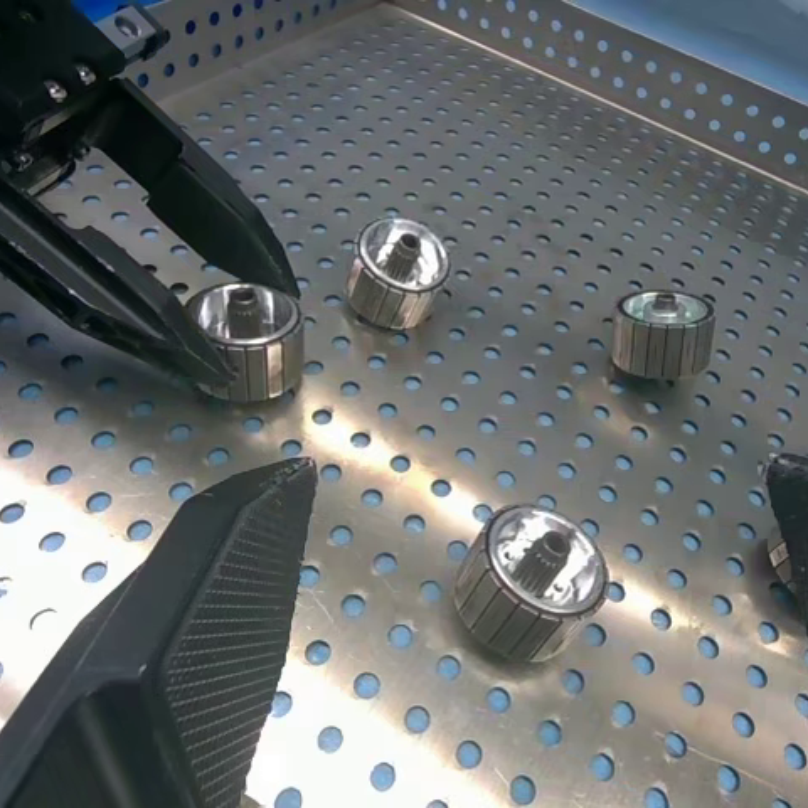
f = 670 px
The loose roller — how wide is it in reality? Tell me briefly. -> Approximately 4.2 cm.
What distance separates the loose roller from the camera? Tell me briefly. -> Around 17.2 cm.
